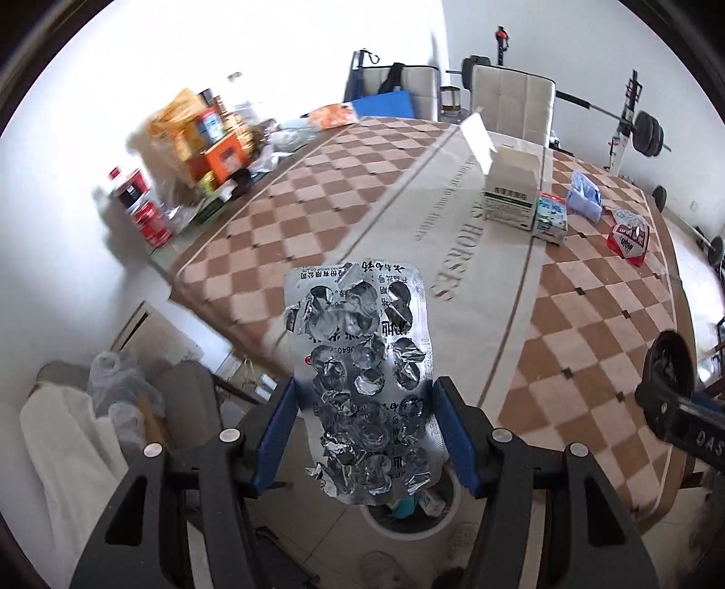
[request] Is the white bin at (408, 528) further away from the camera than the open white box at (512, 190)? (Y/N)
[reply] Y
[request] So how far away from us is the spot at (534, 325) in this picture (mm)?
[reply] Around 263 mm
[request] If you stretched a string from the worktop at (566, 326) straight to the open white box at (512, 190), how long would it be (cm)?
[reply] Around 18.6 cm
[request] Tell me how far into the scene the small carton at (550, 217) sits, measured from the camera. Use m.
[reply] Around 0.305 m
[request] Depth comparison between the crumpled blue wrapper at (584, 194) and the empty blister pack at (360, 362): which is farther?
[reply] The crumpled blue wrapper
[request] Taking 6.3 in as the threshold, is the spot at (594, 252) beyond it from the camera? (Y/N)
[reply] Y
